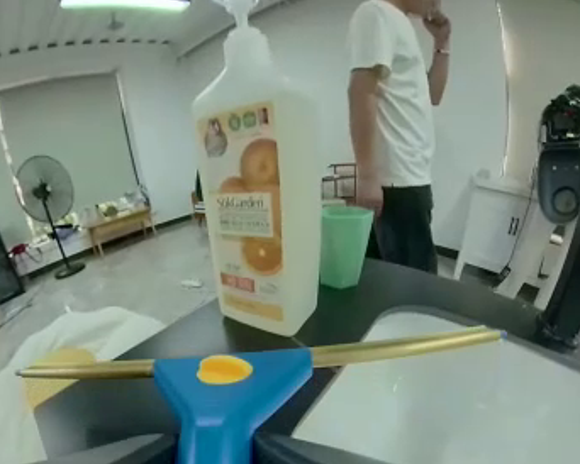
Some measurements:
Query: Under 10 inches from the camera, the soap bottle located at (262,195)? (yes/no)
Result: yes
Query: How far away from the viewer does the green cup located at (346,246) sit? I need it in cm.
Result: 32.9 centimeters
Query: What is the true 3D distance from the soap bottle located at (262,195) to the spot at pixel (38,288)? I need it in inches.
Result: 147.2 inches
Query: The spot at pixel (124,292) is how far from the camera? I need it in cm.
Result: 205.7 centimeters
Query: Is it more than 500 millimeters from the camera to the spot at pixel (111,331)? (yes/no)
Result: yes
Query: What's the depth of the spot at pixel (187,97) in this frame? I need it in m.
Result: 4.497 meters
